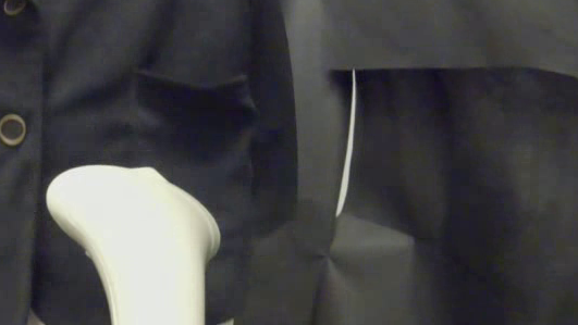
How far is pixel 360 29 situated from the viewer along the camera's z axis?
72.9 cm

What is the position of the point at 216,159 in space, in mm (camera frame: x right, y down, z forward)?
(-56, -3, 267)

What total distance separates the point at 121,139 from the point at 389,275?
73.2 cm

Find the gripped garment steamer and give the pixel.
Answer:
[145, 273]

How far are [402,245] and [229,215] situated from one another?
607 mm

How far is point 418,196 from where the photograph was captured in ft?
2.436

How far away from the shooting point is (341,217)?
94.3cm

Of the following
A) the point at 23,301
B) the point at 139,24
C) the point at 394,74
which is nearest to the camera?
the point at 23,301

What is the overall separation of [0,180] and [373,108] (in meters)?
0.803

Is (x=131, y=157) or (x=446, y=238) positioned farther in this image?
(x=446, y=238)

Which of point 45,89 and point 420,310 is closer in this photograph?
point 45,89

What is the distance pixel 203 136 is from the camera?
0.261m

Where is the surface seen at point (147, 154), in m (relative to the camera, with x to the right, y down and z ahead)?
(-0.102, -0.008, 0.242)

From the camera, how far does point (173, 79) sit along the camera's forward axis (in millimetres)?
253

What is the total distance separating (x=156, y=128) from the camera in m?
0.245

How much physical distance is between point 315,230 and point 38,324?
78.7 centimetres

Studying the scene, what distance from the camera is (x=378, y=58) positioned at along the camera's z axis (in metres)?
0.689

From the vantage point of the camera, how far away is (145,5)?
0.828 ft
